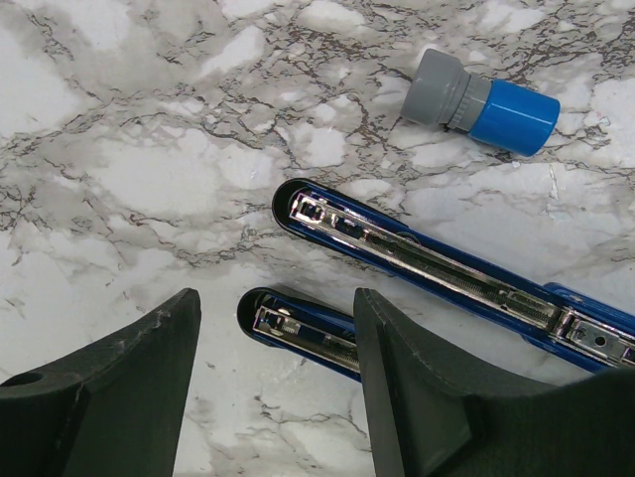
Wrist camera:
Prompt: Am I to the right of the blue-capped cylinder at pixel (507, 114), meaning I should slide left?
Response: no

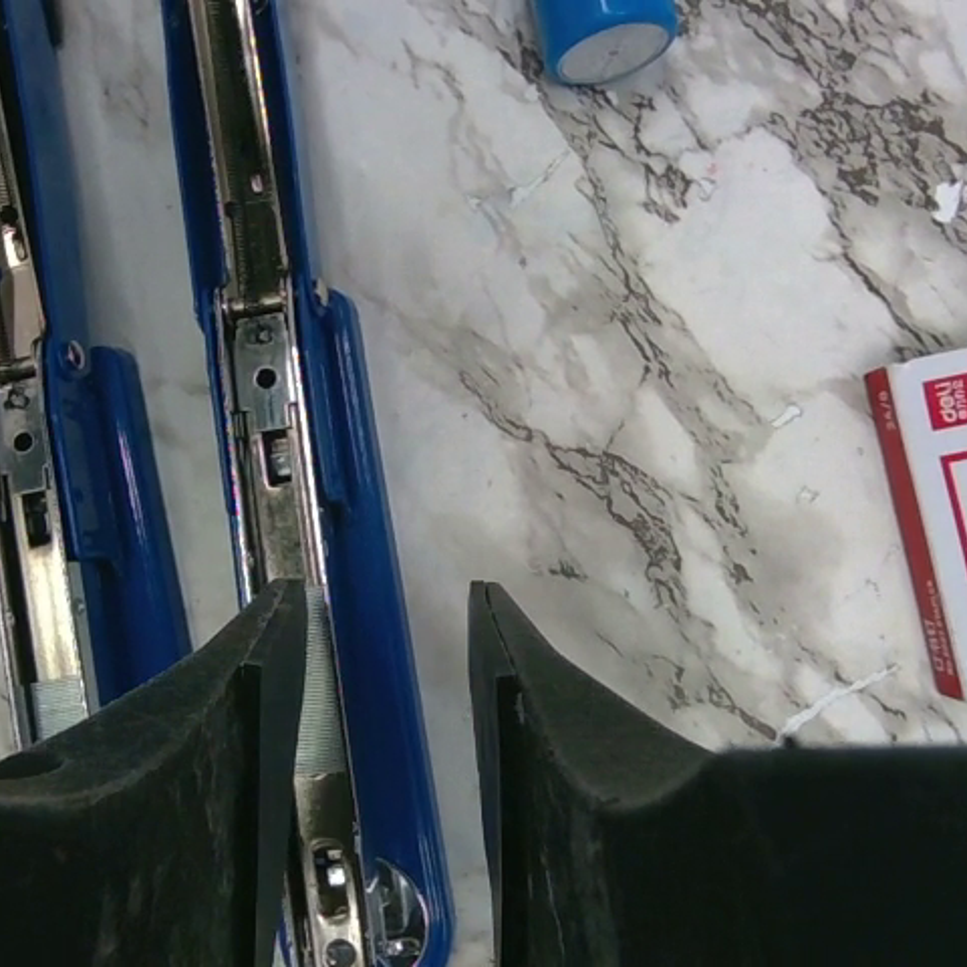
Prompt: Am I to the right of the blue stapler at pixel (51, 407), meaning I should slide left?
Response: yes

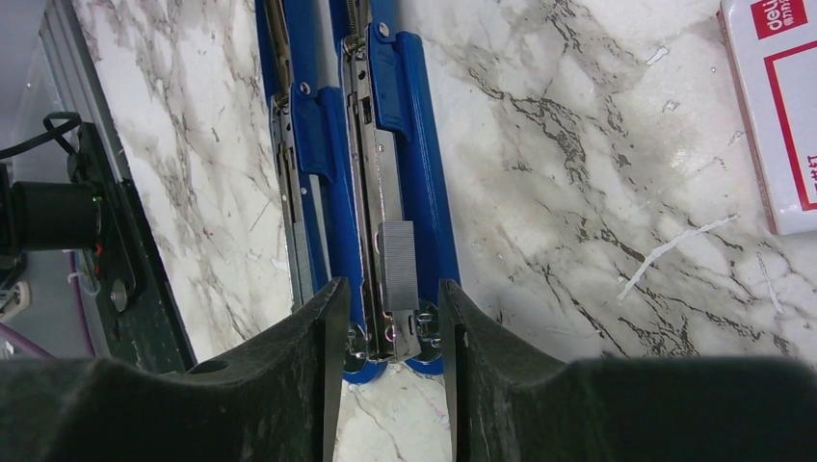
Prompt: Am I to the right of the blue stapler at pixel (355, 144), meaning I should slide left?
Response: yes

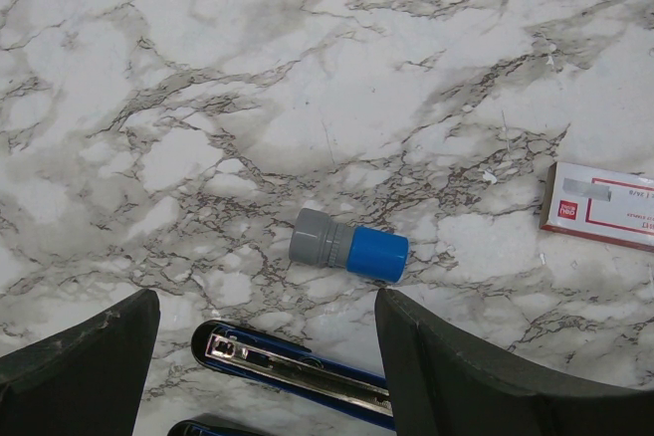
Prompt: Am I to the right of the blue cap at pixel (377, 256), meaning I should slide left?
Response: no

